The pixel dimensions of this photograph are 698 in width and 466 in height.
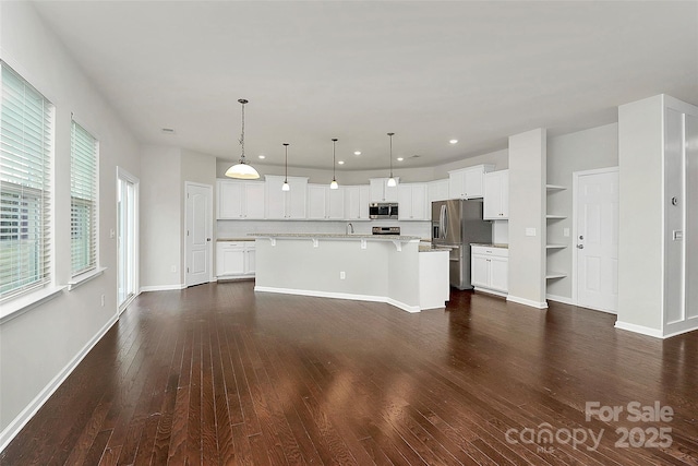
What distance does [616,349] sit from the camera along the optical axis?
347 centimetres

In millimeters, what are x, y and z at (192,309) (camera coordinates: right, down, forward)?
(-2297, 1120, 5023)

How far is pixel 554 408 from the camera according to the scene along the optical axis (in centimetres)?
234

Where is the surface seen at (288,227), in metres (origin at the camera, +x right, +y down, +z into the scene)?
(-1.53, -0.14, 8.66)

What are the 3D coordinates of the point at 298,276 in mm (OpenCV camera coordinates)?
(-902, 776, 6090)

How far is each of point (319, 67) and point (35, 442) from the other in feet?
11.2

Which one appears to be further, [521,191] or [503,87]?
[521,191]

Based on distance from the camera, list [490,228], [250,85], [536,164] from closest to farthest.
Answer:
[250,85] < [536,164] < [490,228]

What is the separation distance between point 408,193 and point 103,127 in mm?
6087

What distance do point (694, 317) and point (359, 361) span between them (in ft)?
14.0

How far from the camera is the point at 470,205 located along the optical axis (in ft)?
22.0

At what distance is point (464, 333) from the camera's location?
3959 millimetres

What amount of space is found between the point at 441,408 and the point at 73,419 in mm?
2404

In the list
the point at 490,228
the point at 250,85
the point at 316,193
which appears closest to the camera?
the point at 250,85

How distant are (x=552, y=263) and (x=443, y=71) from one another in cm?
411

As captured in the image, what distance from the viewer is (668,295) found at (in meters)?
3.90

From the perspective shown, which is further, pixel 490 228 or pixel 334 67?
pixel 490 228

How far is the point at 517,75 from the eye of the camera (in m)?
3.44

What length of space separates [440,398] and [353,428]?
722 mm

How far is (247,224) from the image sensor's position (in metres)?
8.16

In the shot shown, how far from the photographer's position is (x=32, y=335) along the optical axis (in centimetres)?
232

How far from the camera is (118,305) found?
4.64 metres

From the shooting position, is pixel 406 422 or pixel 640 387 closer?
pixel 406 422
